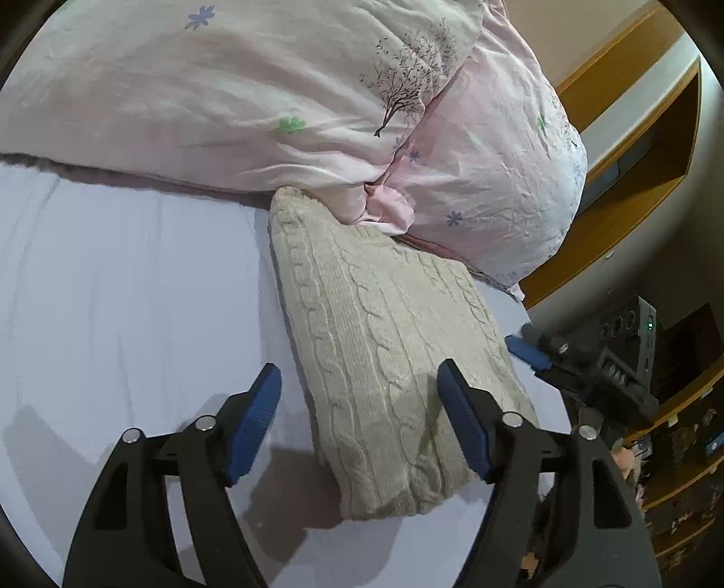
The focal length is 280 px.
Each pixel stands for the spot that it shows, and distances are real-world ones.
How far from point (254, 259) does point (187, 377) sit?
10.2 centimetres

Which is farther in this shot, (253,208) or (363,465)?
(253,208)

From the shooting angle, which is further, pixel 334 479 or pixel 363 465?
pixel 334 479

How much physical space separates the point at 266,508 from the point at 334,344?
0.324 ft

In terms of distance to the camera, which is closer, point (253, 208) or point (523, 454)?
point (523, 454)

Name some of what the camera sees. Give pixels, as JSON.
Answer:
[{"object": "white bed sheet", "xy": [113, 294]}, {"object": "cream cable-knit sweater", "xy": [388, 343]}]

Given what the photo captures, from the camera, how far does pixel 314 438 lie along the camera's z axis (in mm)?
151

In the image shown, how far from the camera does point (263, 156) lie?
0.196 meters

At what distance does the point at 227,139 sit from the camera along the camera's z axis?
171mm

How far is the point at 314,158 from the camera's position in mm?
220

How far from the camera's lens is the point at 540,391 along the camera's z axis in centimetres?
41.0

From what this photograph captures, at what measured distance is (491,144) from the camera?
0.274 m

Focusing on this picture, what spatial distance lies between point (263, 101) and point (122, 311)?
0.563ft

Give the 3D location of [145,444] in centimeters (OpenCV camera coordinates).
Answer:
(-7.1, 4.9, 6.1)

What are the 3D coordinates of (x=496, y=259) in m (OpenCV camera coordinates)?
(0.217, -0.058, 0.414)

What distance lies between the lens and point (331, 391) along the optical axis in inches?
5.05

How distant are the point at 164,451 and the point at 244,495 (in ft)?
0.229

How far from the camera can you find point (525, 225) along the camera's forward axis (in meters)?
0.362
